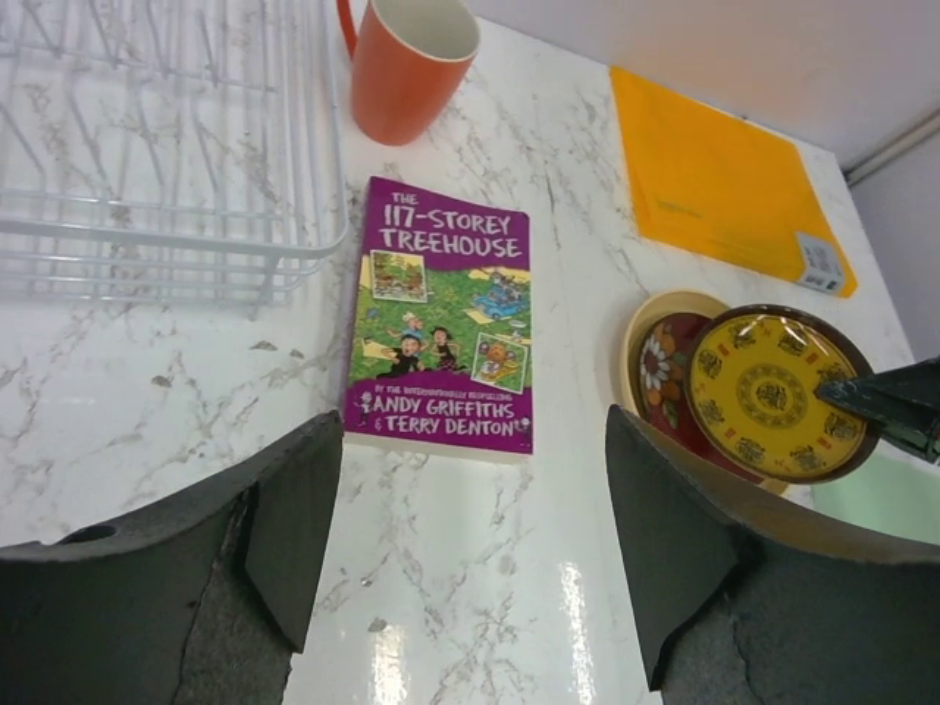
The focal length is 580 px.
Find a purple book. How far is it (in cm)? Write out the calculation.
Pixel: (442, 334)
Edges: (355, 311), (530, 319)
Span in the image = √((530 − 355)² + (319 − 311)²) = 175 px
Physical span ≈ 12.8 cm
Distance = focal length × physical span ÷ span in the image = 580 × 12.8 ÷ 175 = 42.4 cm
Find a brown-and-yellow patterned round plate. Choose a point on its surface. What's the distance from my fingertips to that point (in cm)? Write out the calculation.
Where the fingertips would meet: at (472, 426), depth ≈ 14.9 cm
Brown-and-yellow patterned round plate: at (758, 363), depth ≈ 46.7 cm
Forward = object depth − fingertip depth = 46.7 − 14.9 = 31.8 cm
Right of the fingertips ≈ 23.0 cm
Down from the fingertips ≈ -1.1 cm
Distance = √(forward² + right² + down²) = √(31.8² + 23.0² + (-1.1)²) = 39.3 cm
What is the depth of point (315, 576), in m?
0.125
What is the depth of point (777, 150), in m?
0.752
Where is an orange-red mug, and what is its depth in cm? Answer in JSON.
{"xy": [413, 52], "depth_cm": 38.0}
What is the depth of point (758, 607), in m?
0.067
